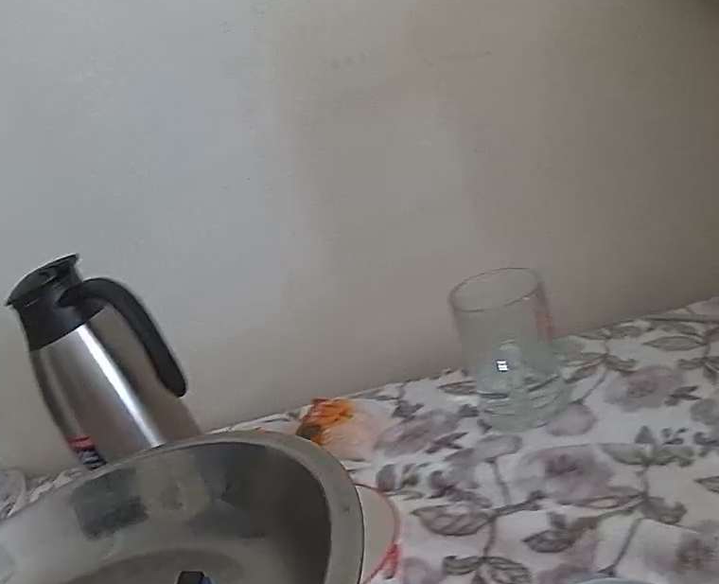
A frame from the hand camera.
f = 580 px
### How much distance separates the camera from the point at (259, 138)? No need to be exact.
The point at (259, 138) has a depth from the camera of 23 inches.

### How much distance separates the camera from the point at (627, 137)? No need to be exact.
Seen from the camera, the point at (627, 137) lies at a depth of 22 inches.

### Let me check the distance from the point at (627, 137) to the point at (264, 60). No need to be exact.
distance from the point at (627, 137) to the point at (264, 60) is roughly 15 inches

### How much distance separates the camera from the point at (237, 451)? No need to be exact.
Measured from the camera, the point at (237, 451) is 7 inches away.

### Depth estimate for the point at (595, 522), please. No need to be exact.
From the viewpoint of this photo, the point at (595, 522) is 13 inches away.

